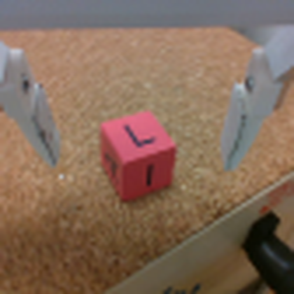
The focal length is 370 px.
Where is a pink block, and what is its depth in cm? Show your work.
Position in the image: (141, 155)
Opposite edges: (138, 113), (138, 194)
Apparent span = 194 - 113 = 81 px
Physical span ~ 4.8 cm
Depth = focal length * physical span / apparent span = 370 * 4.8 / 81 = 21.9 cm
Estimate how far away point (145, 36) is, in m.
0.360
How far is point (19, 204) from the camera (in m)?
0.217
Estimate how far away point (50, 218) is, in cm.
21.2
